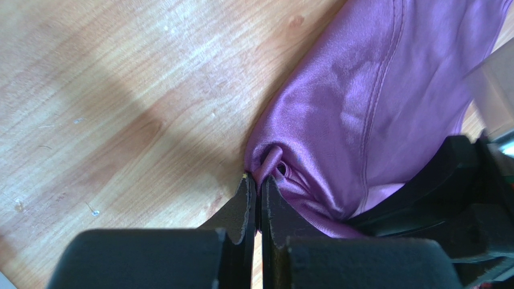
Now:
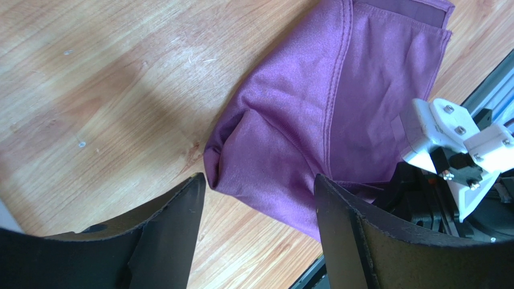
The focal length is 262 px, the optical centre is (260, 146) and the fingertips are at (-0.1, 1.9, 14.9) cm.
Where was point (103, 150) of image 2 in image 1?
[118, 216]
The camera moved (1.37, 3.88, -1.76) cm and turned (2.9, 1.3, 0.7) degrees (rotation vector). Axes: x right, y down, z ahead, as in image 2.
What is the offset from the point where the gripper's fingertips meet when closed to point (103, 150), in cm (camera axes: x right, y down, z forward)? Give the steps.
Same point in image 1: (118, 216)
Lens distortion: small
With the camera's turn undone = (118, 216) rotated by (-2.9, -1.3, -0.7) degrees = (109, 233)
Shift in y = 233 - 150 = 83 px
Pixels from centre = 233 - 146 = 87 px
Depth = (focal length * move down - pixels from centre * move ahead) / shift = (262 * 3.88 - 87 * (-1.76)) / 83 = (1016.56 - (-153.12)) / 83 = 1169.68 / 83 = 14.1 cm
Right of the camera: about -8.6 cm
Down from the camera: about 0.2 cm
From the fingertips = (right, down, depth) - fingertips = (-8.6, 0.2, 14.1) - (-0.1, 1.9, 14.9) = (-8.5, -1.7, -0.8) cm
Between the fingers? no
